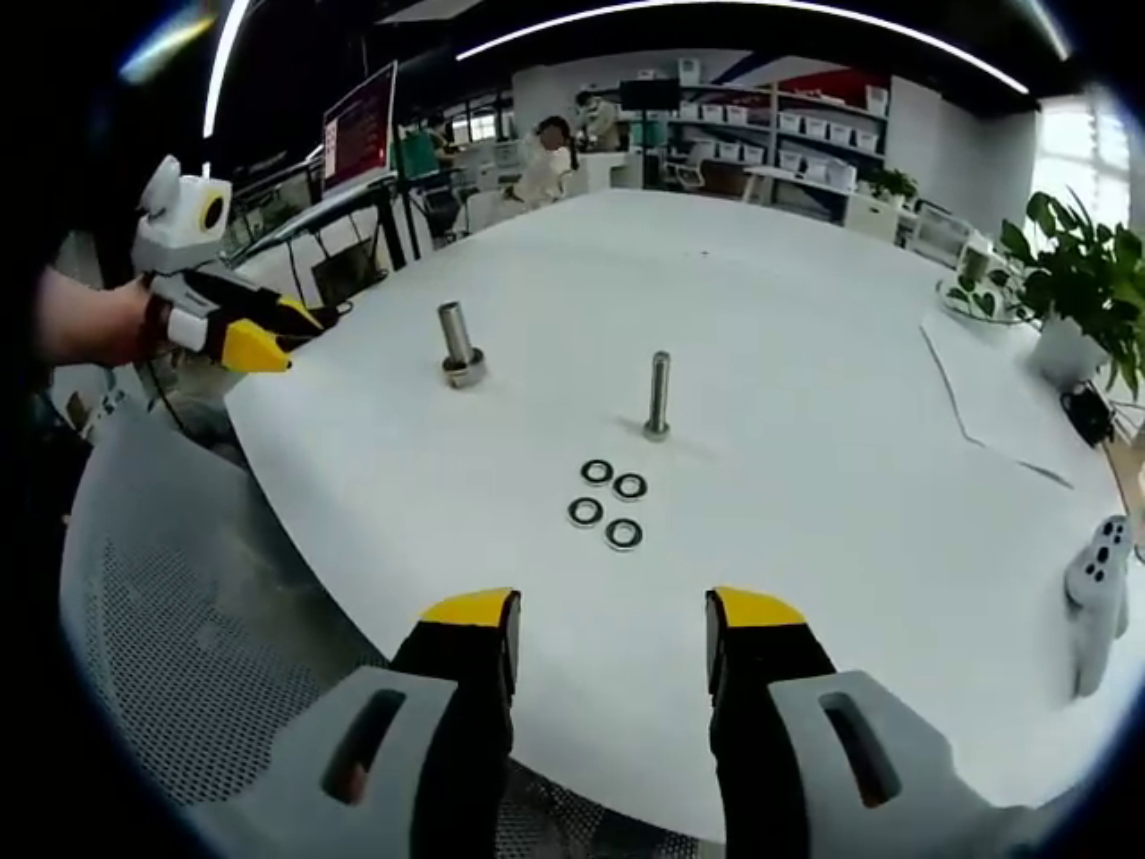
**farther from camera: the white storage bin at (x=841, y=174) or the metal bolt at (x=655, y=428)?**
Depth comparison of the white storage bin at (x=841, y=174) and the metal bolt at (x=655, y=428): the farther is the white storage bin.

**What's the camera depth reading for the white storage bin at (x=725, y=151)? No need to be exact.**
The white storage bin at (x=725, y=151) is at a depth of 356 cm.

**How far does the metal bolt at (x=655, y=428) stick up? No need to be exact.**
The metal bolt at (x=655, y=428) stands 6 cm high.

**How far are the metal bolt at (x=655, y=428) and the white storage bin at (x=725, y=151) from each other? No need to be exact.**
The distance of the metal bolt at (x=655, y=428) from the white storage bin at (x=725, y=151) is about 499 cm.

